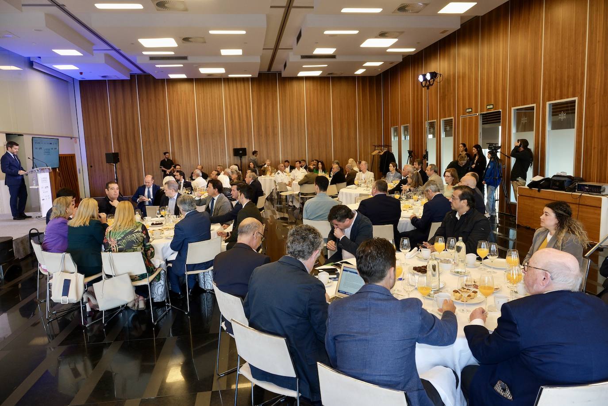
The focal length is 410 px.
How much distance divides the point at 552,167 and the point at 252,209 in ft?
21.6

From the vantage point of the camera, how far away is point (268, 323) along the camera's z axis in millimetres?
2408

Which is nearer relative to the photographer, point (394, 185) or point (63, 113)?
point (394, 185)

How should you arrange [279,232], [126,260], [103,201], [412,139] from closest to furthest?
[126,260] < [103,201] < [279,232] < [412,139]

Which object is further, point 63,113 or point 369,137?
point 369,137

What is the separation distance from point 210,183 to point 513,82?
7172 millimetres

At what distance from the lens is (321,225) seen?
5.90 meters

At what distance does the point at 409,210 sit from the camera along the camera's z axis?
660cm

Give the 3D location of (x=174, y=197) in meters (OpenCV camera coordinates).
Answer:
(-2.25, -0.10, 7.16)

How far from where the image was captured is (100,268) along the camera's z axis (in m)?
4.85

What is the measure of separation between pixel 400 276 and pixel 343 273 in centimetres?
56

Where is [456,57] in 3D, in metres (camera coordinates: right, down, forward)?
(4.26, -4.06, 11.51)

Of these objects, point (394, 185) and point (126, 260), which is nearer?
point (126, 260)

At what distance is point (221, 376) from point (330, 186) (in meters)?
8.04

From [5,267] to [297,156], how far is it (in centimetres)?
1187

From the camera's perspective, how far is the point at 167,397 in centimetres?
323

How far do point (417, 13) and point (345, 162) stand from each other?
916cm

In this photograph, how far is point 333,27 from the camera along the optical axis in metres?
9.27

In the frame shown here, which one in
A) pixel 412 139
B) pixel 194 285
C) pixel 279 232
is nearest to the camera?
pixel 194 285

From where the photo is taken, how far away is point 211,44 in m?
10.4

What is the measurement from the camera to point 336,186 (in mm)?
11242

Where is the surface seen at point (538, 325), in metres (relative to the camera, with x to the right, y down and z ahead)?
(0.98, 0.51, 1.72)

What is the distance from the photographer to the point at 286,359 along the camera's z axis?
7.29 feet
